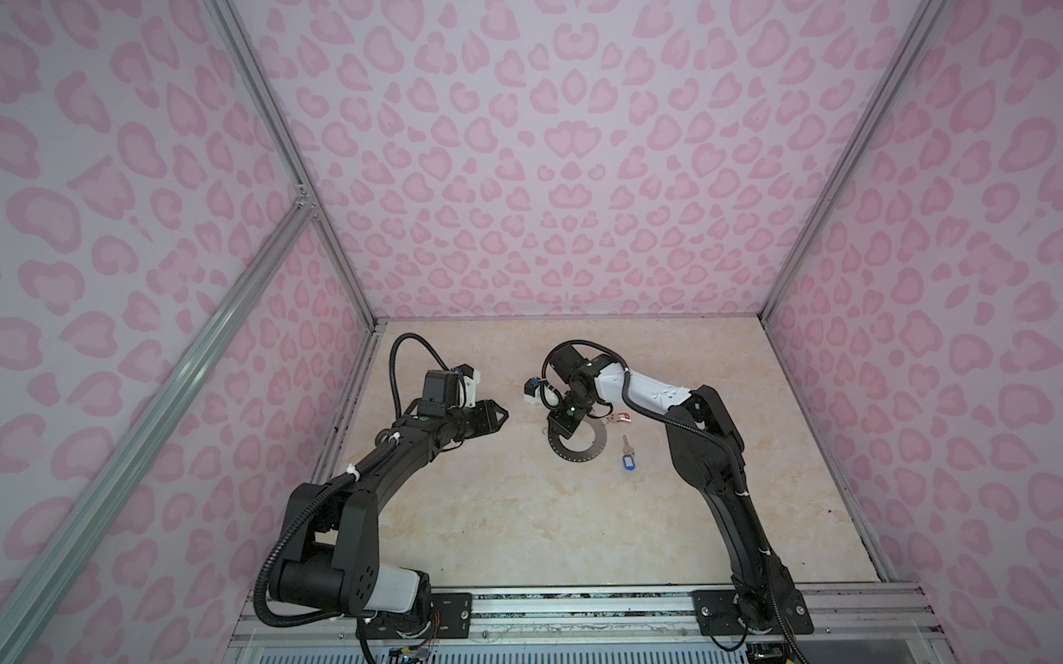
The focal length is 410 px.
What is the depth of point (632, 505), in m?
0.881
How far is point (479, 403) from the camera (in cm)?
80.7
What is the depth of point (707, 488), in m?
0.616
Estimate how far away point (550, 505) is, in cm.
88.0
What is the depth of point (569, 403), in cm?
86.6
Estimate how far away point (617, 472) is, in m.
0.927
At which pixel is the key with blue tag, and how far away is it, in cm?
(629, 463), 92.6 cm
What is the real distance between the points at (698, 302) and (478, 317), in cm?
65.8
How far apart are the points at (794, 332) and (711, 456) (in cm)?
73.7
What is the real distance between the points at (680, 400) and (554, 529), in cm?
41.5
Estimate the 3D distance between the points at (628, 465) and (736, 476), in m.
0.330
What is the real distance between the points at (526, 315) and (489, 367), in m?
0.228
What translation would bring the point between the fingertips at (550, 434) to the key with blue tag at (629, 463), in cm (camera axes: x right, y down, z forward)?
17.5, 5.7, -5.1
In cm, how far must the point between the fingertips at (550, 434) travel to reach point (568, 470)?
9.5
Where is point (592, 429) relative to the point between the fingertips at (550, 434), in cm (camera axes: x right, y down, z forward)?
10.0, -0.8, 2.0
